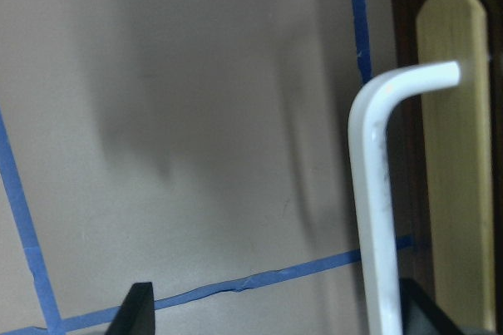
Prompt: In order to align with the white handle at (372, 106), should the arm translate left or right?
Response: Right.

